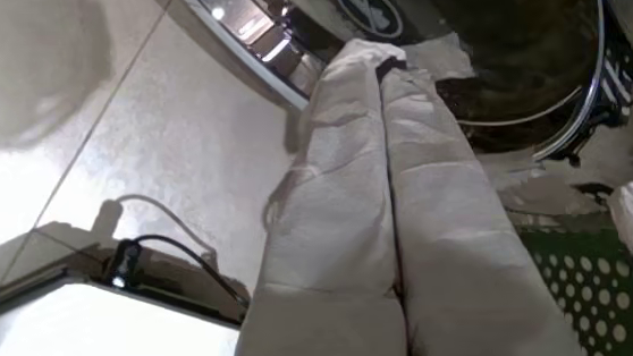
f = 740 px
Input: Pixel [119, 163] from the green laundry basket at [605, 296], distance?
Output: ~27 in
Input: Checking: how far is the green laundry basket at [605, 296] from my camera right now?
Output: ~39 in
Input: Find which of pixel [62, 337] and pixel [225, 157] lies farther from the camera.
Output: Pixel [225, 157]
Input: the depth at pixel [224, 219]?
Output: ~45 in
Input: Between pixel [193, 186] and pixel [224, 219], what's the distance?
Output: ~3 in
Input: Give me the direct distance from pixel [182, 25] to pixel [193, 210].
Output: ~11 in
